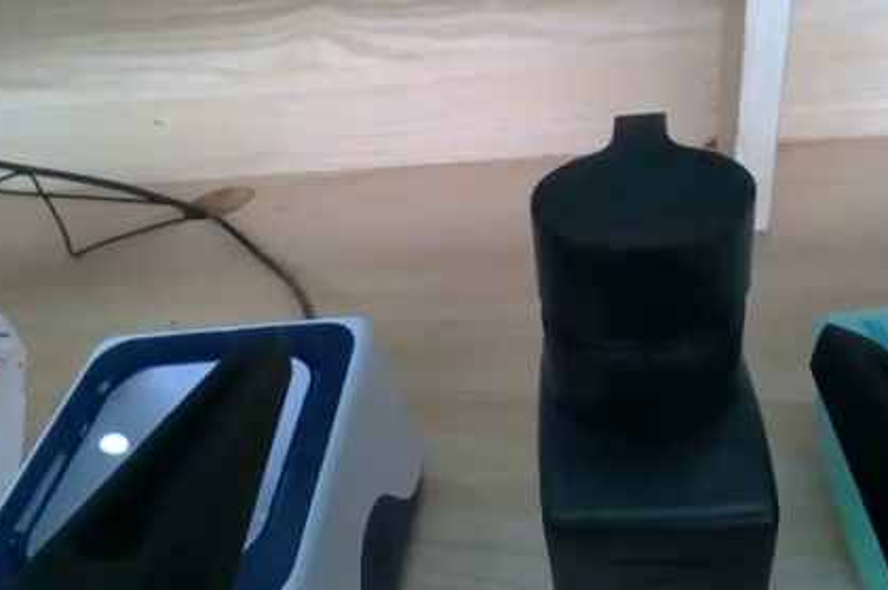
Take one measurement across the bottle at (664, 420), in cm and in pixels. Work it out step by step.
Actual span: about 3.4 cm
Endpoints: (538, 428), (759, 415)
Span in the image = sqrt((759 - 538)^2 + (428 - 415)^2) = 221 px
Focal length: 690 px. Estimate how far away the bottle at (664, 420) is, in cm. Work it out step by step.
Depth = focal length * actual span / span in the image = 690 * 3.4 / 221 = 10.6 cm
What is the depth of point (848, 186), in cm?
34.8
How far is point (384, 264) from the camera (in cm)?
37.8
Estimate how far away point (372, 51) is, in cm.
40.3
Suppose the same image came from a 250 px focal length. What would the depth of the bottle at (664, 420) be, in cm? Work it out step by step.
Depth = focal length * actual span / span in the image = 250 * 3.4 / 221 = 3.8 cm
